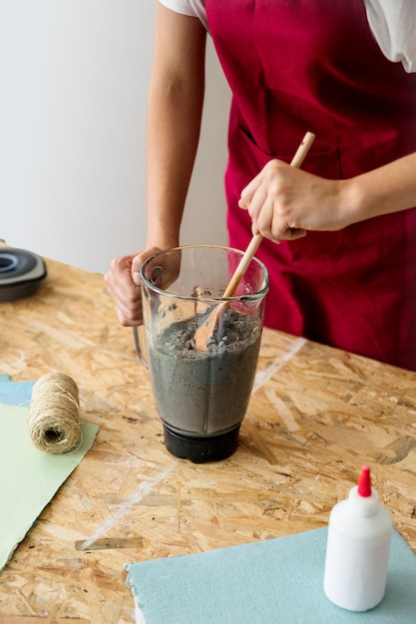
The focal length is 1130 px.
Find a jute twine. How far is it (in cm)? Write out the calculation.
Location: (55, 414)
Endpoints: (53, 373), (56, 453)
Size in pixels = √((56 - 53)² + (453 - 373)²) = 80 px
Real size ≈ 8.8 cm
Distance from the camera = focal length · real size / size in pixels = 1130 · 8.8 / 80 = 124.3 cm
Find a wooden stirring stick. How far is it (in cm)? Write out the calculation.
Location: (243, 264)
Endpoints: (198, 348), (311, 133)
Size in pixels = √((311 - 198)² + (348 - 133)²) = 243 px
Real size ≈ 25.8 cm
Distance from the camera = focal length · real size / size in pixels = 1130 · 25.8 / 243 = 120.0 cm
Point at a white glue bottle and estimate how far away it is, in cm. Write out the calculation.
Location: (357, 548)
Endpoints: (352, 610), (365, 466)
Size in pixels = √((365 - 352)² + (610 - 466)²) = 145 px
Real size ≈ 13.3 cm
Distance from the camera = focal length · real size / size in pixels = 1130 · 13.3 / 145 = 103.6 cm
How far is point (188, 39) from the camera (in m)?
1.449
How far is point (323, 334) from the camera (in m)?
1.600
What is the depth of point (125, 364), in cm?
142.0
